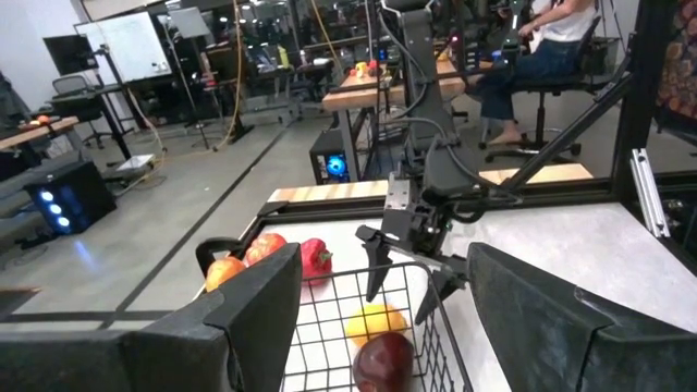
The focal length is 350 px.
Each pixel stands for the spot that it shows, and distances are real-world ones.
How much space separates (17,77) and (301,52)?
111.69 inches

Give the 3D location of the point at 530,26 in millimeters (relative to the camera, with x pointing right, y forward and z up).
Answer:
(1128, 2208, 1091)

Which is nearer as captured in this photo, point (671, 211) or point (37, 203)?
point (671, 211)

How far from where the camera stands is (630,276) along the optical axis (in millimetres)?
497

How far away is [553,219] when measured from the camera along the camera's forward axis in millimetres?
641

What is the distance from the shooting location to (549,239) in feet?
1.951

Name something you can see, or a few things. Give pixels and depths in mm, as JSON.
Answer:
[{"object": "table", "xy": [523, 242], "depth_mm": 600}]

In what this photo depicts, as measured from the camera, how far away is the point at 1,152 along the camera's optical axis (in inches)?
106.53

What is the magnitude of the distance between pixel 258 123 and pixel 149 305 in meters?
3.329

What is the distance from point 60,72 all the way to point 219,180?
1.577 m

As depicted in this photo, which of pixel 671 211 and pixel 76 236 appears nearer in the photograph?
pixel 671 211

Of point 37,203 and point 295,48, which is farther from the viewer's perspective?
point 295,48

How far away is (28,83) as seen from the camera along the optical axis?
356.6 cm

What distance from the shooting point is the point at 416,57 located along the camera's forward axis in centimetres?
49.5

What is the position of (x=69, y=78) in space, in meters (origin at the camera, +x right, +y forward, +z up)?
(-2.551, 3.145, 1.086)

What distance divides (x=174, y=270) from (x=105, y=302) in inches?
15.09

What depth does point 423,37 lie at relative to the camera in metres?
0.493

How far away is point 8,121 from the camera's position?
270.3cm
